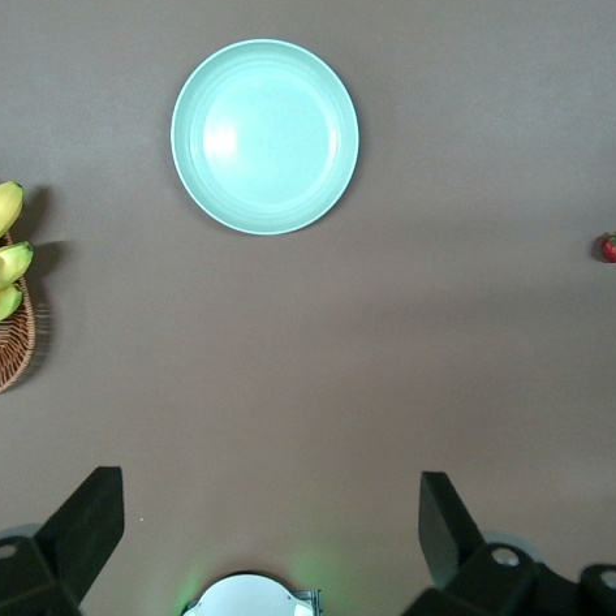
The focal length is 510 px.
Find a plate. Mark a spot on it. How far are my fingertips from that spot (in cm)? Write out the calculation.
Where the fingertips would meet: pixel (271, 499), depth ~ 16.4 cm
Plate: pixel (266, 141), depth ~ 55.3 cm
Ahead = object depth - fingertip depth = 55.3 - 16.4 = 38.9 cm
Right of the fingertips ~ -3.1 cm
Down from the fingertips ~ -24.6 cm
Total distance = sqrt(ahead**2 + right**2 + down**2) = sqrt(38.9**2 + (-3.1)**2 + (-24.6)**2) = 46.1 cm
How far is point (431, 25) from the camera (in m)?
0.535
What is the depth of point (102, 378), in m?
0.623
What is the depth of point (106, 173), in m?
0.561
